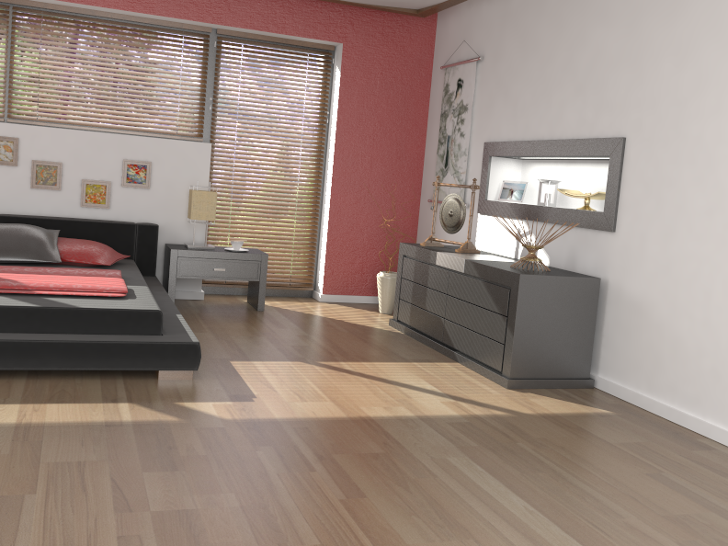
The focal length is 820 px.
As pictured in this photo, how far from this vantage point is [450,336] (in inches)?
196

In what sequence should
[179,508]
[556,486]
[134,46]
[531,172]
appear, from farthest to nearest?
[134,46]
[531,172]
[556,486]
[179,508]

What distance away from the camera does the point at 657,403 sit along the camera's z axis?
3.99 metres

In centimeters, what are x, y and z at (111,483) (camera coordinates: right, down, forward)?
(-79, 66, 259)

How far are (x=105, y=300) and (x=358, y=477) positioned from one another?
6.23 feet

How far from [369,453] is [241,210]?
385cm

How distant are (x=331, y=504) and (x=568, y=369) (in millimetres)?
2208

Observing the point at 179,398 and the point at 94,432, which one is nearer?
the point at 94,432

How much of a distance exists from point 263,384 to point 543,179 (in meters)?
2.38

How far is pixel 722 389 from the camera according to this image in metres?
3.63

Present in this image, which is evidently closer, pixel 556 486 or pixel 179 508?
pixel 179 508

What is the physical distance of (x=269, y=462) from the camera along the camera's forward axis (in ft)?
9.47

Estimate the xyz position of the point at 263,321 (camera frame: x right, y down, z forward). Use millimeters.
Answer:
(-692, 331, 5624)

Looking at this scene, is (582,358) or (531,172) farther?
(531,172)

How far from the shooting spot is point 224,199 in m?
6.55

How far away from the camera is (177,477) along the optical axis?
105 inches

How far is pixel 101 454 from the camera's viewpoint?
111 inches

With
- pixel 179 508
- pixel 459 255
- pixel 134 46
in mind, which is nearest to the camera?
pixel 179 508

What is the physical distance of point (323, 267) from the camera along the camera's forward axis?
6.75m

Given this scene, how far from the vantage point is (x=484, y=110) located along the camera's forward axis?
19.3 feet

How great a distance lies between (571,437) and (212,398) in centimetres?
157

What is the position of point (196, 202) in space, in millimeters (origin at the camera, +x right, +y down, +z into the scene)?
(-1214, -510, 5910)

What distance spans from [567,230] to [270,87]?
10.2 feet
